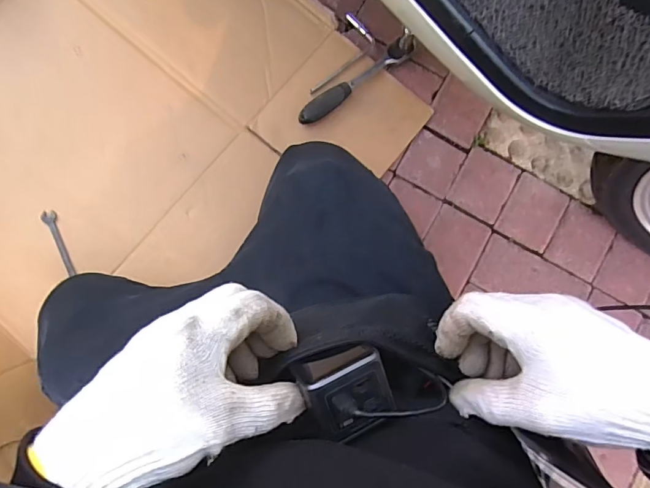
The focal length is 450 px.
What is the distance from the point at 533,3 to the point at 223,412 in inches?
19.71

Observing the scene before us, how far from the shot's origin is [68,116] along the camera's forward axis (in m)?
0.76

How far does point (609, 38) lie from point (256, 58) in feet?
1.77

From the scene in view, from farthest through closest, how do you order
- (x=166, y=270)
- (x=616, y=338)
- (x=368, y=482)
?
(x=166, y=270) > (x=616, y=338) > (x=368, y=482)

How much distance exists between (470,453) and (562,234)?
0.63 m

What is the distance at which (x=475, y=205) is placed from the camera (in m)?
0.79

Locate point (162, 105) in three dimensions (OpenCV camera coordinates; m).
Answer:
(-0.275, -0.234, 0.768)

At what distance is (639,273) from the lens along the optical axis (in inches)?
30.92

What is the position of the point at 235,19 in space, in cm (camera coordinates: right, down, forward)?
(-15.7, -39.2, 79.0)

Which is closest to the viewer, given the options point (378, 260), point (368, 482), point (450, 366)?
point (368, 482)

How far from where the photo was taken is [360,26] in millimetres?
797

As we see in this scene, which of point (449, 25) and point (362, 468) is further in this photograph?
point (449, 25)

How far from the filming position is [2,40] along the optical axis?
77.6cm

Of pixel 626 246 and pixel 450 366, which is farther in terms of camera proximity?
pixel 626 246

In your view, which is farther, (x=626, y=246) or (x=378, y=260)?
(x=626, y=246)

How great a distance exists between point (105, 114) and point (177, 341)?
64.1 centimetres

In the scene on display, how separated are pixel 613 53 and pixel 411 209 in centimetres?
39.2

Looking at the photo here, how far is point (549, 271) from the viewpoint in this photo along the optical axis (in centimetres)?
78.4

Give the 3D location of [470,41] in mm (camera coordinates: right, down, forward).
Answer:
(157, -220, 492)

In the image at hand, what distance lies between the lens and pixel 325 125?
772mm

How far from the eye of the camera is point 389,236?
505mm

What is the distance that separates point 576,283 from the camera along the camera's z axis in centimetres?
78.3

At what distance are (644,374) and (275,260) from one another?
355 mm
